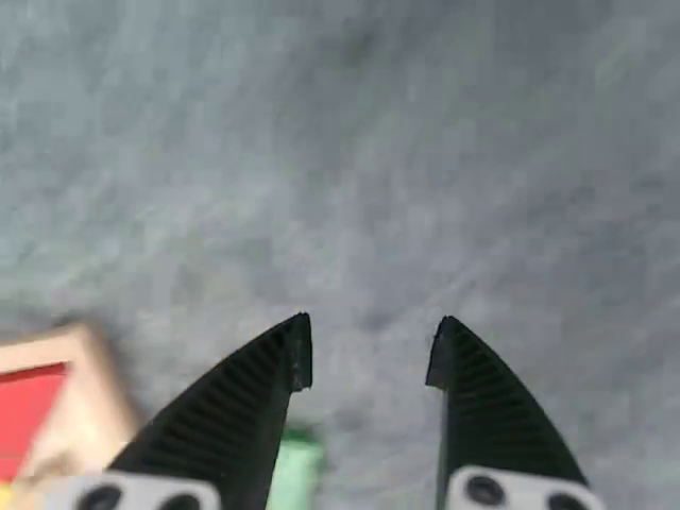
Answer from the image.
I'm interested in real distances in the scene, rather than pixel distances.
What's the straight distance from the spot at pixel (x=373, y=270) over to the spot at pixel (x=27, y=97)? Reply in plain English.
12.1 cm or so.
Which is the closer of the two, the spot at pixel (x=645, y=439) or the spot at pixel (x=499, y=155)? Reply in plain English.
The spot at pixel (x=499, y=155), it seems.
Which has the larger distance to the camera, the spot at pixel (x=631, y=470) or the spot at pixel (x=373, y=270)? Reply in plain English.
the spot at pixel (x=631, y=470)
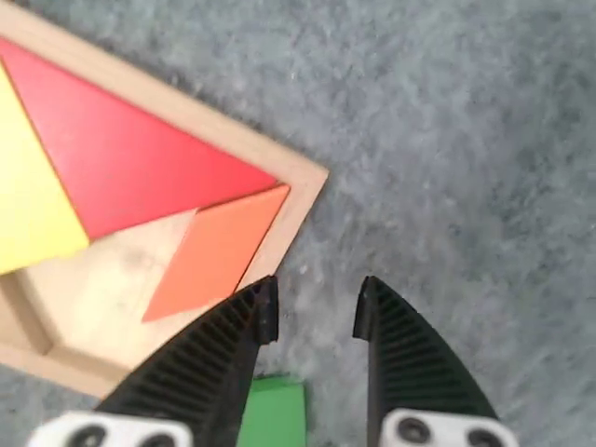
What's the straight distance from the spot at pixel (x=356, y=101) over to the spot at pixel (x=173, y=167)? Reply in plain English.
6.7 cm or so.
